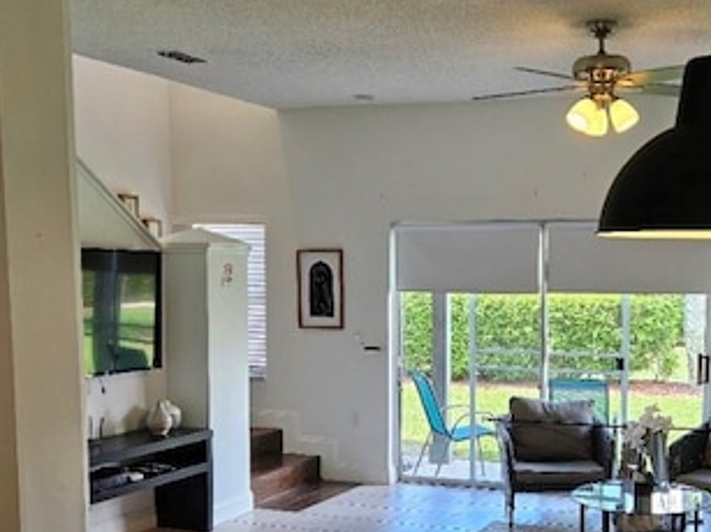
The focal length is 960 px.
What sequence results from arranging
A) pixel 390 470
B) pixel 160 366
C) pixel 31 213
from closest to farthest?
pixel 31 213
pixel 160 366
pixel 390 470

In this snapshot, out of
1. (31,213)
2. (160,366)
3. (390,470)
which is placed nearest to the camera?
(31,213)

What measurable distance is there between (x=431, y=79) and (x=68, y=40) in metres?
2.67

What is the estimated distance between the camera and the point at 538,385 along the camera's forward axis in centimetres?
712

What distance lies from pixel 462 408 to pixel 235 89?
288 cm

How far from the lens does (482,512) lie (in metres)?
6.55

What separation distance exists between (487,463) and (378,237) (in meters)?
2.00

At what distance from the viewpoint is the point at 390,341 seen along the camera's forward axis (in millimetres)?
7556

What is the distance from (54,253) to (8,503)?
102 centimetres

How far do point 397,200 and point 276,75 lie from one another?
156cm

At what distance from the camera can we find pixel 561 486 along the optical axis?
5.99m

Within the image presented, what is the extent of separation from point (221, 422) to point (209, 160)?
98.9 inches

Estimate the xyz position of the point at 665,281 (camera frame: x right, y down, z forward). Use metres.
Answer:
(2.19, 0.10, 6.58)

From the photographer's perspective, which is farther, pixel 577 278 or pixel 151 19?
pixel 577 278

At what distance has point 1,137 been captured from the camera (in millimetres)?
3957

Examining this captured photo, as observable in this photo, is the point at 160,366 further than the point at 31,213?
Yes

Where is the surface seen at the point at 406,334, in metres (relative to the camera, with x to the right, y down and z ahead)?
(0.41, 0.55, 7.62)

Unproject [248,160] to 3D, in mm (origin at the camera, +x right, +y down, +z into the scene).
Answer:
(-816, -819, 7981)

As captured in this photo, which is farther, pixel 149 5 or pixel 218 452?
pixel 218 452

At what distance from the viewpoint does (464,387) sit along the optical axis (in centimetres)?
744

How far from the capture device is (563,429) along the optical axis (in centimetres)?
632

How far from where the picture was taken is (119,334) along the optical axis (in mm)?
5990

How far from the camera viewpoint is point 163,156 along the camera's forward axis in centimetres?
813
